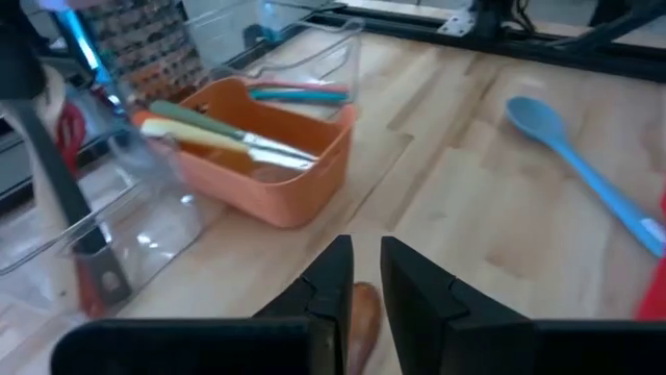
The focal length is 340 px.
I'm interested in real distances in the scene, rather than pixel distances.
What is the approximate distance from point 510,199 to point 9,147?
2.099ft

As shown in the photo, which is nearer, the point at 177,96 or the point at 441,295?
the point at 441,295

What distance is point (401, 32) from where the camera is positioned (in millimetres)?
657

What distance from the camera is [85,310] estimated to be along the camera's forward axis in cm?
28.9

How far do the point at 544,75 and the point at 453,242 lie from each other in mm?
373

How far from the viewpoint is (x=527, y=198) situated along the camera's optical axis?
0.36 metres

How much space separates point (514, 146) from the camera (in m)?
0.42

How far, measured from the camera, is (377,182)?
39.0 centimetres

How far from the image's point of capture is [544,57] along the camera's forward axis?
54.7 cm

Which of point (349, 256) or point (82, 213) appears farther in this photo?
point (82, 213)

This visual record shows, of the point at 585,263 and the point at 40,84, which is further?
the point at 40,84

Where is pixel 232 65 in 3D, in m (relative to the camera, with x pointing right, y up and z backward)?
(-0.186, 0.226, -0.605)

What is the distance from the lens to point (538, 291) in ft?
0.94

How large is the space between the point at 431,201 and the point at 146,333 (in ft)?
1.16

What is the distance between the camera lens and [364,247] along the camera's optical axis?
33.0cm

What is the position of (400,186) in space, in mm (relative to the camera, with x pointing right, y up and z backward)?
(73, 4, -383)

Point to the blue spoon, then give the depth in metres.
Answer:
[583,166], 0.365 metres

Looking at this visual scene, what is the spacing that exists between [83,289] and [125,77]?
21.7 centimetres
